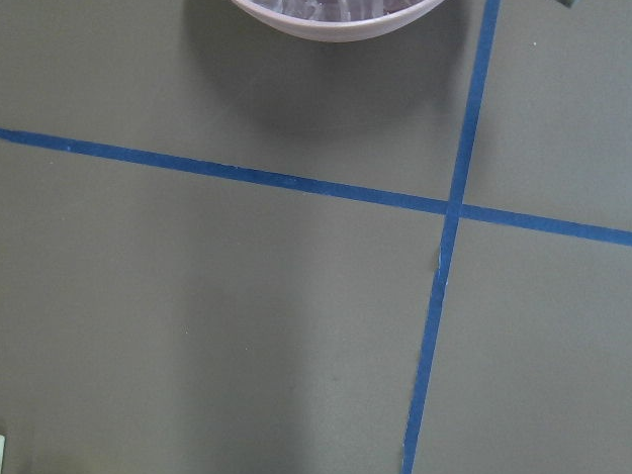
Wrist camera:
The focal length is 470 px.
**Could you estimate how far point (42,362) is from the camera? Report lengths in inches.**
approximately 14.2 in

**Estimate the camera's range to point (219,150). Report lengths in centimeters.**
approximately 34.7 cm

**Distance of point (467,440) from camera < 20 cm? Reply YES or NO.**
NO

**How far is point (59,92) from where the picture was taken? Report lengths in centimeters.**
approximately 35.1 cm

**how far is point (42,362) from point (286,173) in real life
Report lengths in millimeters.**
approximately 238 mm

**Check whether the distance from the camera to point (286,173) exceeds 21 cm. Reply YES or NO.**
YES

